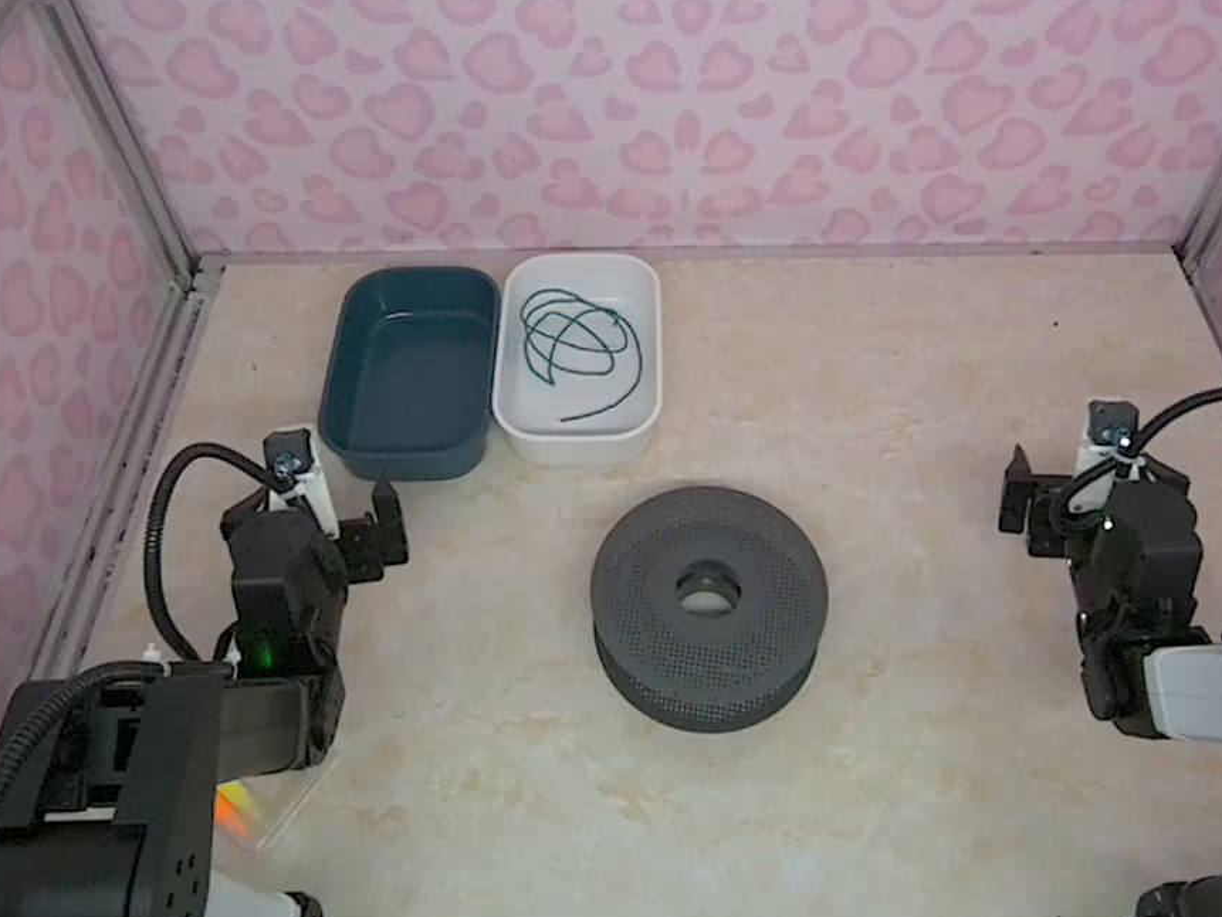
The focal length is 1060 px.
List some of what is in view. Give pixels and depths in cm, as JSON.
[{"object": "dark grey spool", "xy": [708, 602], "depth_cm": 94.8}, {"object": "dark teal plastic bin", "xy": [416, 359], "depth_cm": 114.1}, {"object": "dark green cable", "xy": [562, 330], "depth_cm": 115.0}, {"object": "white plastic bin", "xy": [576, 348], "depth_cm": 109.5}]
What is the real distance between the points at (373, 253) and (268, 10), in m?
0.323
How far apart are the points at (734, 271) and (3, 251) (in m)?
0.731
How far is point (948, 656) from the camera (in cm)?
92.2
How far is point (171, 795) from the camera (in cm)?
46.2
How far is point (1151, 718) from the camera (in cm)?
68.2
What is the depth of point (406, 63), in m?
1.073
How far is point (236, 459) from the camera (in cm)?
74.5
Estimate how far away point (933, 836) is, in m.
0.833
